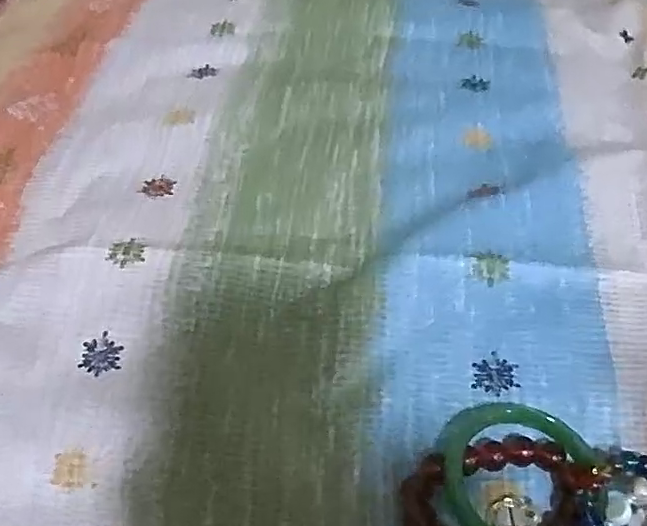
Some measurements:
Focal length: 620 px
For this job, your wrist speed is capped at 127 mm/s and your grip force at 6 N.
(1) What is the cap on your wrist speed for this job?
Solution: 127 mm/s
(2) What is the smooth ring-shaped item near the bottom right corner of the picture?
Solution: A green bangle
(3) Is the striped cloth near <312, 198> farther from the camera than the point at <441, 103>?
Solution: no
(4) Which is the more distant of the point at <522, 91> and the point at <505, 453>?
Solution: the point at <522, 91>
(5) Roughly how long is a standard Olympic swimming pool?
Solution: A standard Olympic swimming pool is about 50 metres long.
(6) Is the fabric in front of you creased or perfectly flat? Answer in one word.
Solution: Creased
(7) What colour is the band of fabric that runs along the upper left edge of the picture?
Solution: The band is orange.
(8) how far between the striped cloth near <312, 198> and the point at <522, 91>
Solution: around 0.181 m
